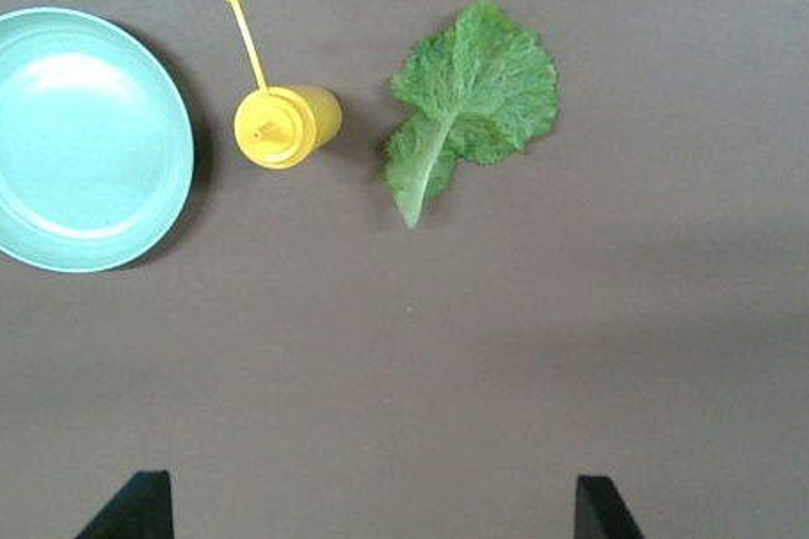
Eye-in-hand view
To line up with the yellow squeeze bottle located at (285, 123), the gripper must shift left.
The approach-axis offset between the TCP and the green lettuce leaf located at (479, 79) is 36.6 centimeters.
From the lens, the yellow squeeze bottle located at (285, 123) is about 38.9 centimeters away.
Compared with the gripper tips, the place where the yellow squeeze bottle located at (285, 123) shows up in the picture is higher.
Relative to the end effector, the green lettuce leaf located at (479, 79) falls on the right.
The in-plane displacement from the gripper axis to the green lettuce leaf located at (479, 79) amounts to 5.4 centimeters right and 13.9 centimeters up.
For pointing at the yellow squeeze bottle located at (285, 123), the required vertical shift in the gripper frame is up.
